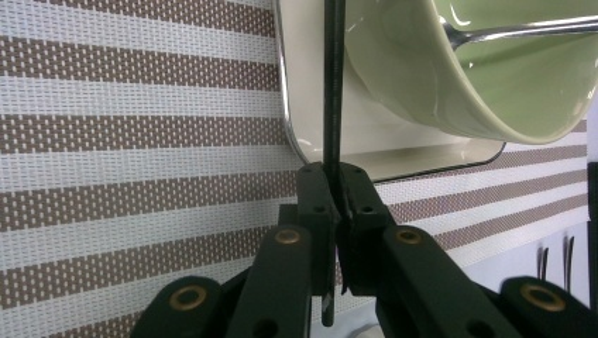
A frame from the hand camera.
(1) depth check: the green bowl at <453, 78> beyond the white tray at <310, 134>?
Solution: no
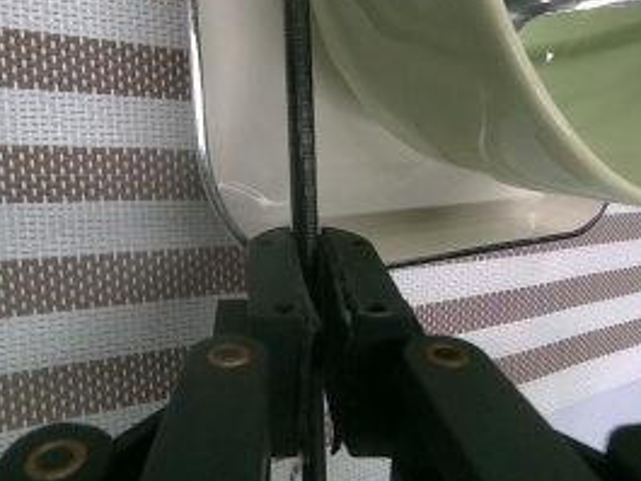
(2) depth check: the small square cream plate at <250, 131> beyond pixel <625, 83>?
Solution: no
